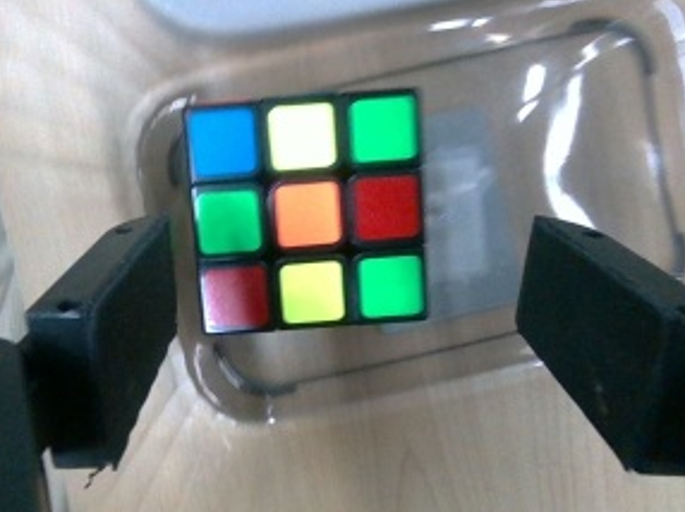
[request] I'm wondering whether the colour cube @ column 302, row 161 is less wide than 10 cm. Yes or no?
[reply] yes
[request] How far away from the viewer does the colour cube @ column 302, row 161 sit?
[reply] ~12.3 cm
